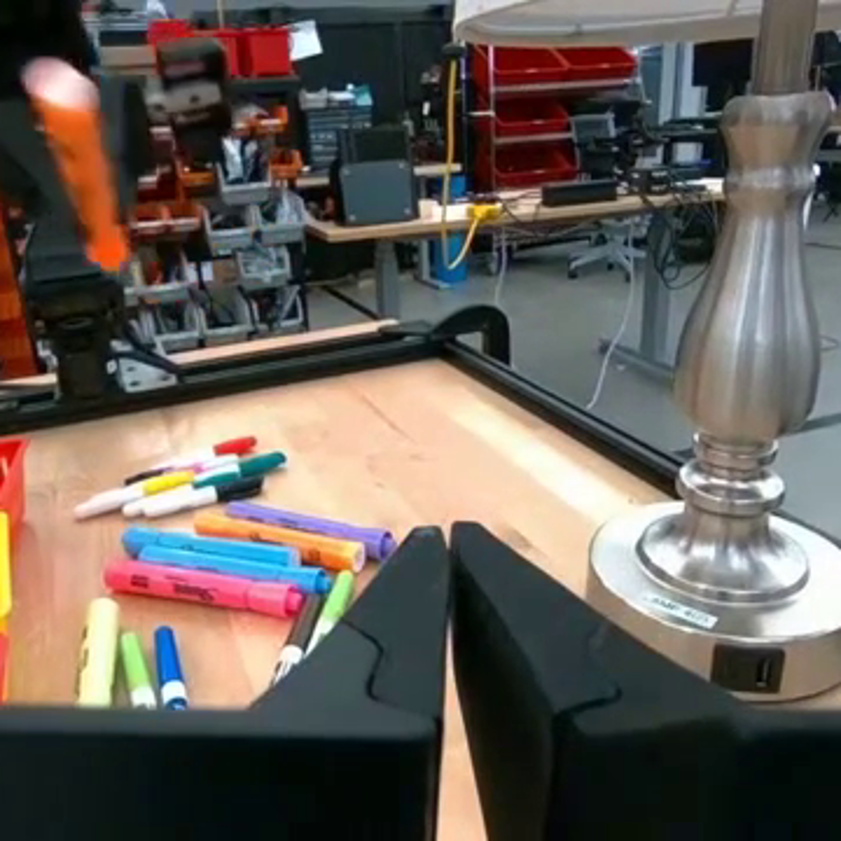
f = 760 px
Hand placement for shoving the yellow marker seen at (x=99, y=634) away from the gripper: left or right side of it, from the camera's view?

right

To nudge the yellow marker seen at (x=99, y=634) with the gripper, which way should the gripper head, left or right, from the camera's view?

left

